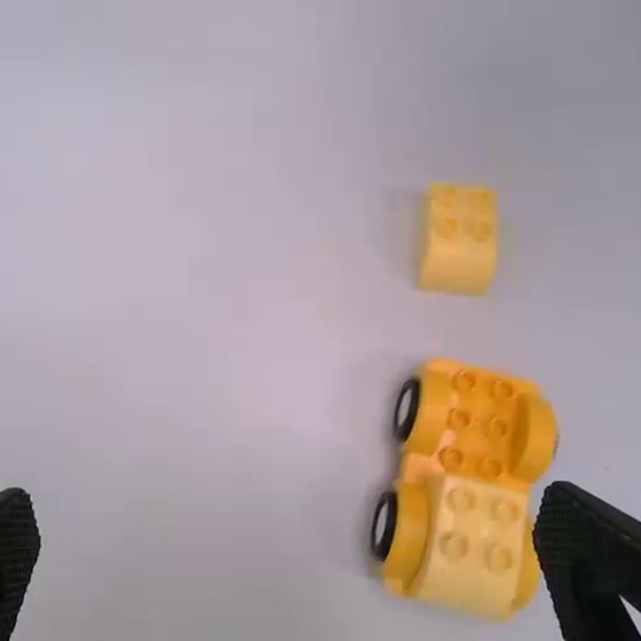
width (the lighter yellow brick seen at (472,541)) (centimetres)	3.3
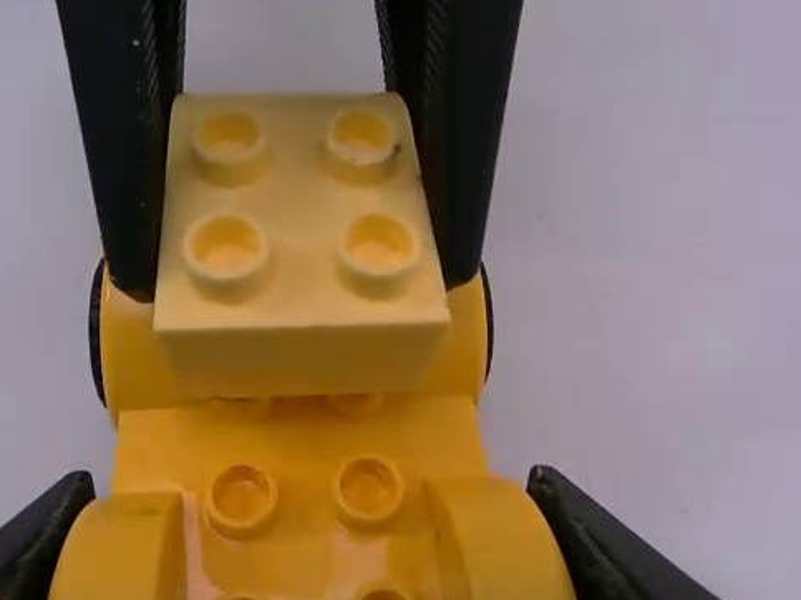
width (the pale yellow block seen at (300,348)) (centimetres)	3.2
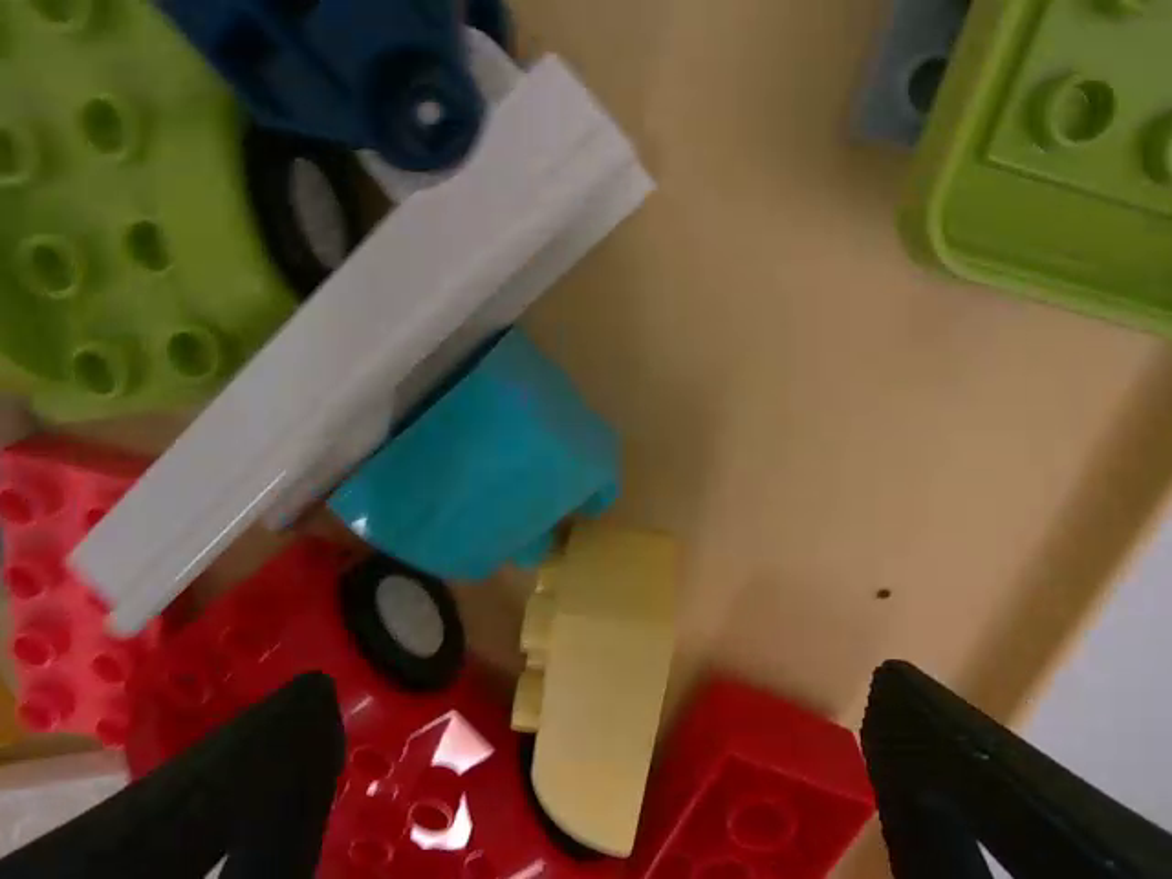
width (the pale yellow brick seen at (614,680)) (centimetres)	2.4
